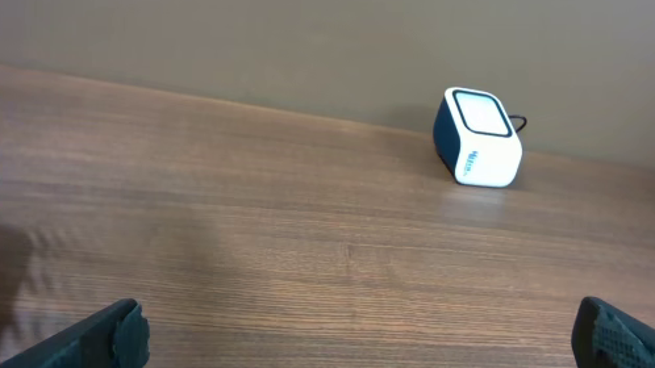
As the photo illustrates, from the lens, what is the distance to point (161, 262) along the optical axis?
0.34 meters

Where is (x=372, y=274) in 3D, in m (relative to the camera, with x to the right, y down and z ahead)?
(0.040, 0.077, 0.369)

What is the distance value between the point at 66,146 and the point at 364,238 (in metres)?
0.32

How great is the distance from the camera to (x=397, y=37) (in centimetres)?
58.7

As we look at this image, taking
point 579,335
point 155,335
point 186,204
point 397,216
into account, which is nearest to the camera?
point 579,335

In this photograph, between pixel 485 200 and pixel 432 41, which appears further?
pixel 432 41

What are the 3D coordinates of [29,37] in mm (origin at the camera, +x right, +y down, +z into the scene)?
(-382, -189, 570)

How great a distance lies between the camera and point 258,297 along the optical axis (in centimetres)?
32.6

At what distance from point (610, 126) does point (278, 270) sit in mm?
629

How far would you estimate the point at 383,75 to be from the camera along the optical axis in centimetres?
61.6

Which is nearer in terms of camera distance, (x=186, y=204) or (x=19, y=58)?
(x=186, y=204)

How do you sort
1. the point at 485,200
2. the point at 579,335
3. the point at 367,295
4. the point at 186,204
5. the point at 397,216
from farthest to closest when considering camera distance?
the point at 485,200 > the point at 397,216 > the point at 186,204 > the point at 367,295 > the point at 579,335

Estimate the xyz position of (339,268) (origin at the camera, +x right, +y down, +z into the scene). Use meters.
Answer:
(0.011, 0.072, 0.366)

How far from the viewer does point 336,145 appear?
0.56 m

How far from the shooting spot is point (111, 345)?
0.286 ft

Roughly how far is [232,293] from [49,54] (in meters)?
0.47

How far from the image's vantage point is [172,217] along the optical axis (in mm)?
386

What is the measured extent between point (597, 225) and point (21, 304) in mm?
580

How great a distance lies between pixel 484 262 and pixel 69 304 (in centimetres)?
34.3

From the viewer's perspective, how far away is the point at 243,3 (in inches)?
21.90

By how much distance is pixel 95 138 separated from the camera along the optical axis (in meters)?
0.47

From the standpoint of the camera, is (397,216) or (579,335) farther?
(397,216)

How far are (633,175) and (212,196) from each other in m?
0.67
